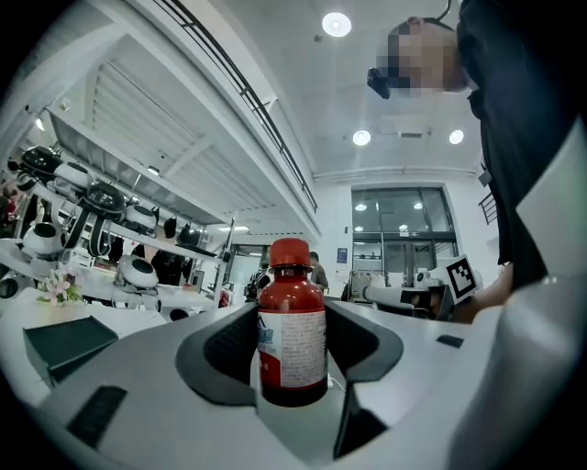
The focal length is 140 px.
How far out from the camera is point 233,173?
83.38 inches

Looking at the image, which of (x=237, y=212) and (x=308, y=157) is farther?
(x=308, y=157)

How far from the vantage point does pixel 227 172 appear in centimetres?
208.6

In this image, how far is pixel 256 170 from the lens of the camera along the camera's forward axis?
5.495 ft

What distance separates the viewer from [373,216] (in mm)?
4009

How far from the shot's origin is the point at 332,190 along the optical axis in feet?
15.23

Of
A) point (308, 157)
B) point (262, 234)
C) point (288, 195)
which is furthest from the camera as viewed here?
point (262, 234)

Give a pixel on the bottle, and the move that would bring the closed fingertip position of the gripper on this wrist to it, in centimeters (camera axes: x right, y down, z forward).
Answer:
(292, 332), offset (-0.6, 1.6, -2.2)

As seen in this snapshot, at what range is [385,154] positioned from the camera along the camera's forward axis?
11.119 ft

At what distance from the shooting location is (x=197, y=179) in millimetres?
2299

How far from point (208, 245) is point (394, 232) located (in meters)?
6.88

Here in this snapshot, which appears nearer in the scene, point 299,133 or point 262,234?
point 299,133

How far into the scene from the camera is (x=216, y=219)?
1305mm

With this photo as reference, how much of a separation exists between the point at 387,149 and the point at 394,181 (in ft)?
3.52

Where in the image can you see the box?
(64,343)

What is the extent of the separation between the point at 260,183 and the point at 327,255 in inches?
114.43

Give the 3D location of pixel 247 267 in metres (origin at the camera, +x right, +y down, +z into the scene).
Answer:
(-1.561, 1.183, 4.986)

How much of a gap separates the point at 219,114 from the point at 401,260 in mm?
4884

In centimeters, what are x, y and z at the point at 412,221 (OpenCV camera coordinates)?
(378.0, -43.6, 343.9)
